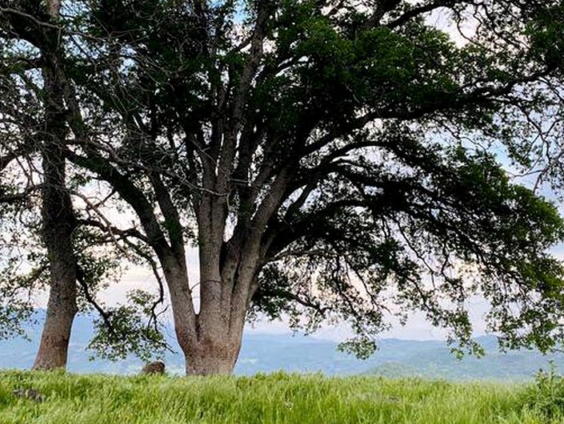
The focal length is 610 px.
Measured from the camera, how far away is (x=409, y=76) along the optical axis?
15.3 meters

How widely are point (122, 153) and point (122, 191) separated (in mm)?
5908

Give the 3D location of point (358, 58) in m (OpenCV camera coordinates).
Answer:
(1.93, -3.92, 15.44)

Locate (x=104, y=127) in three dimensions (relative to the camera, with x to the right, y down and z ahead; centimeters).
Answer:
(-394, -188, 1322)

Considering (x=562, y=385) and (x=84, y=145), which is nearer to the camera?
(x=562, y=385)

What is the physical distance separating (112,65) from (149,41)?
7749 millimetres

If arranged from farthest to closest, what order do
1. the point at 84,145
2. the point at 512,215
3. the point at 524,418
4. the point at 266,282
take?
the point at 266,282, the point at 512,215, the point at 84,145, the point at 524,418

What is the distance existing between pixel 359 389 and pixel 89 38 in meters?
6.88

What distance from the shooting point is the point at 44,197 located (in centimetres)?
1522

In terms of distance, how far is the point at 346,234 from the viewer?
20759 mm

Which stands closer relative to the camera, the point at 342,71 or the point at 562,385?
the point at 562,385

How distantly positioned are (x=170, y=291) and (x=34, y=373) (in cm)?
576

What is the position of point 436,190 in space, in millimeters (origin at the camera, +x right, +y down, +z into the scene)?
(4731, -706, 19135)

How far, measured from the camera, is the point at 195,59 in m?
16.5

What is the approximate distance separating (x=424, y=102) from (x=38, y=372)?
11.7 m

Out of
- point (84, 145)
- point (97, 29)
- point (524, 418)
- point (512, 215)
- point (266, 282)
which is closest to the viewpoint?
point (524, 418)

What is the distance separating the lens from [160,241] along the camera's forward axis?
1863 cm

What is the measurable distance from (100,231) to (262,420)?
13.4 metres

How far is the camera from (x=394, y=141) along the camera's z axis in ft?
63.1

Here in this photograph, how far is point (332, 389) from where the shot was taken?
32.7 ft

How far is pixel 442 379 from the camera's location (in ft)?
41.2

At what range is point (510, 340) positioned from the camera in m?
18.4
